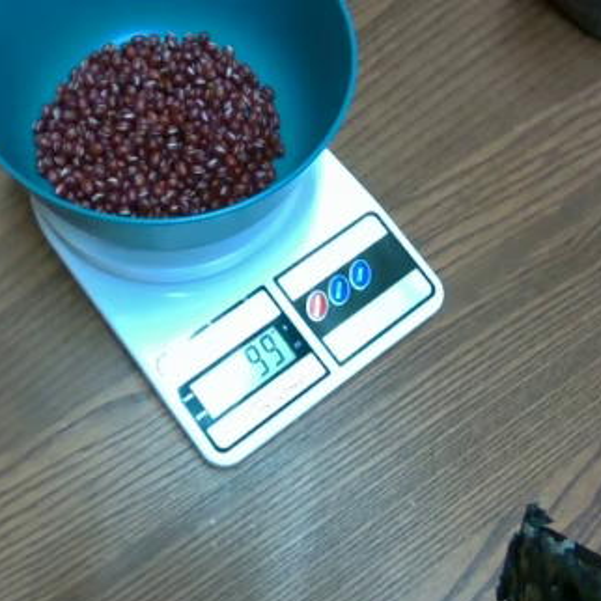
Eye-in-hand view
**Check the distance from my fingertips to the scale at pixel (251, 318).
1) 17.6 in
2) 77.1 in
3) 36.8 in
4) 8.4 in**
4)

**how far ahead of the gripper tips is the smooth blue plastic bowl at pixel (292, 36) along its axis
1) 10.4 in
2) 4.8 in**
1)

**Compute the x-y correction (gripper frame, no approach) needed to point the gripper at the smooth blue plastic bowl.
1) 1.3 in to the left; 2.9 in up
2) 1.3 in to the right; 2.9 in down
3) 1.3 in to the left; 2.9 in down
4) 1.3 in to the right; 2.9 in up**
4)

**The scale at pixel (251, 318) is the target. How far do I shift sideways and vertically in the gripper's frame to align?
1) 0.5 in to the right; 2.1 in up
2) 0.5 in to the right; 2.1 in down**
2)

